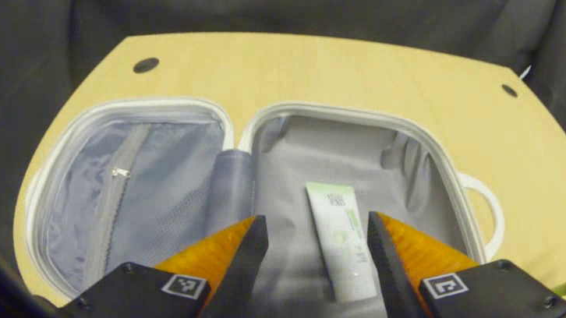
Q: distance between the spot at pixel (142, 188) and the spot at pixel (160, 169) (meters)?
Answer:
0.032 m
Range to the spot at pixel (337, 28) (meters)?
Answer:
0.674 m
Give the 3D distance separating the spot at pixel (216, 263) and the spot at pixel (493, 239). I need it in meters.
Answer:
0.356 m
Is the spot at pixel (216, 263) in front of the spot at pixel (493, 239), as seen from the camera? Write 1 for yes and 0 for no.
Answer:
1
